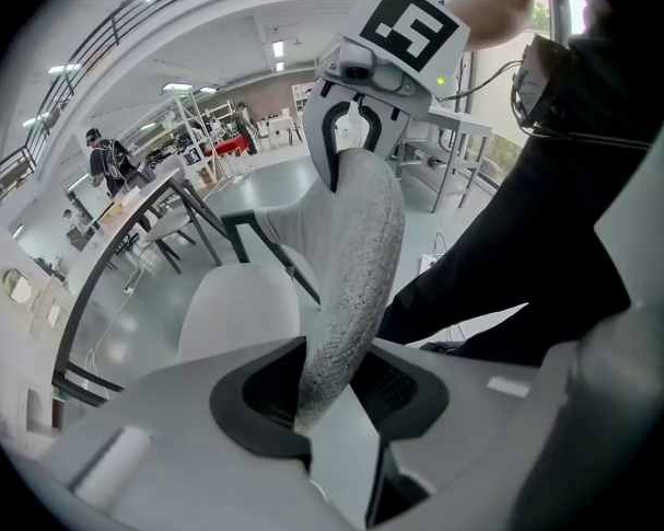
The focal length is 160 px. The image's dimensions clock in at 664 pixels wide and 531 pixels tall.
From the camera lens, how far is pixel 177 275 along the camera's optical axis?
44.31 inches

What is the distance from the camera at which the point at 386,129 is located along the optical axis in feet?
0.415

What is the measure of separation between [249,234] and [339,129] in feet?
15.321

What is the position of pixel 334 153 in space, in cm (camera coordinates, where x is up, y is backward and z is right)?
(11.3, -14.6, 0.3)

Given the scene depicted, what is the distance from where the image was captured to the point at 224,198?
1852 mm

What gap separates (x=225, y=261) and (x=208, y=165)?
2.274 metres

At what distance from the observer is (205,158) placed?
2063 mm

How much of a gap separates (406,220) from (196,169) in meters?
3.440

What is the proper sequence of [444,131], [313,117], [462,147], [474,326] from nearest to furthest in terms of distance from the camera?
[313,117] < [474,326] < [444,131] < [462,147]

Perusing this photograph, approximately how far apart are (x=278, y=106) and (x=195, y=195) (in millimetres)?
6776

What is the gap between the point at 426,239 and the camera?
110.1 cm

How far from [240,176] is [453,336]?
316.6 cm

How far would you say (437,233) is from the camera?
3.661 ft

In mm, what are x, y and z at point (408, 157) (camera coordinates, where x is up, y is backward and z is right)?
(1491, -1906, 1078)

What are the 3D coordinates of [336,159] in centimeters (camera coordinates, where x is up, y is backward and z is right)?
(11.0, -15.1, 0.5)

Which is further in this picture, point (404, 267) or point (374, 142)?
point (404, 267)

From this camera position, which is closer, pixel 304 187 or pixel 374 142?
pixel 374 142

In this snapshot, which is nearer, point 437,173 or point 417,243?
point 417,243

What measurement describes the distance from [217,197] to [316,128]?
8.348 feet

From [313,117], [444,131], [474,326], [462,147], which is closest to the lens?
[313,117]

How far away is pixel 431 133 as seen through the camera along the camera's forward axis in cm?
123.4

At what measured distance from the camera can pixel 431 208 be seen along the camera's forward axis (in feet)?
4.221

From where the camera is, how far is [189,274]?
3.663ft
